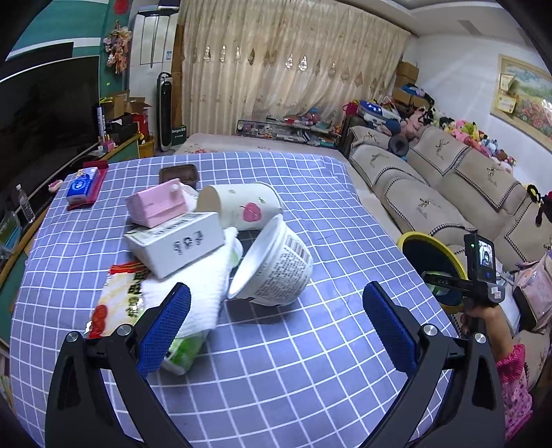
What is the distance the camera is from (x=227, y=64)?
1.992 m

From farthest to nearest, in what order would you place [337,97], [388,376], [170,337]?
1. [337,97]
2. [388,376]
3. [170,337]

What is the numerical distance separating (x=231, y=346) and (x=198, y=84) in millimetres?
2861

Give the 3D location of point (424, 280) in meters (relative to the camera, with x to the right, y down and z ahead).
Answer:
(0.303, 0.106, 0.339)

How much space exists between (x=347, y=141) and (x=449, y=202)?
1.392 metres

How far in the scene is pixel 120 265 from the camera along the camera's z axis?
204mm

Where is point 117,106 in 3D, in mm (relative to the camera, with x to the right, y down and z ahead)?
(-1372, -1057, 1248)

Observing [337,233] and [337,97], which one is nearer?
[337,233]

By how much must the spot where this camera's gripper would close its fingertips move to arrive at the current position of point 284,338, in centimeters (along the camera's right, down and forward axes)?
(1.0, 7.1, 5.2)

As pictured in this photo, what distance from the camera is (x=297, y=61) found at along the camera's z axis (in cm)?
203.2

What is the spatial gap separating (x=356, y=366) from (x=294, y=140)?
2.453 m

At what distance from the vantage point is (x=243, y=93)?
2275 mm

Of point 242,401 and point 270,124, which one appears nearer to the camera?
point 242,401

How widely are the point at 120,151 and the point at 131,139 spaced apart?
0.725ft

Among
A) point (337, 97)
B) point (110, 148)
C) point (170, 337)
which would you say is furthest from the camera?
point (337, 97)

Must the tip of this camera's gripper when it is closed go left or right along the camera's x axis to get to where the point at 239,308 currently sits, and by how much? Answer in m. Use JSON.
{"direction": "left", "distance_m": 0.034}

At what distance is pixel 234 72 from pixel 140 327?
2.828m

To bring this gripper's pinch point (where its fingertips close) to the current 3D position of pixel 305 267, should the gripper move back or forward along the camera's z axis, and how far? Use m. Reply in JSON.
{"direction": "forward", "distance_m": 0.048}

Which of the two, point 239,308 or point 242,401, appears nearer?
point 242,401

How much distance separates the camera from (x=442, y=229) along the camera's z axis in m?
0.906

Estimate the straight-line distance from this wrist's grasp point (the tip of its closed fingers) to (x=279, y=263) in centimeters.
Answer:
3.5

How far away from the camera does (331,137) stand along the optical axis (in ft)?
7.909

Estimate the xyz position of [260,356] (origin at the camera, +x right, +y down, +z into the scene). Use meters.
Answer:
(-0.012, 0.116, 0.165)

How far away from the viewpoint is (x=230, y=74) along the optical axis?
82.18 inches

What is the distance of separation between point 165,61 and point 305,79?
1720 mm

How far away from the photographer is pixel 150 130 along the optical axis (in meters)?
1.895

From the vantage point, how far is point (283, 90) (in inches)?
91.24
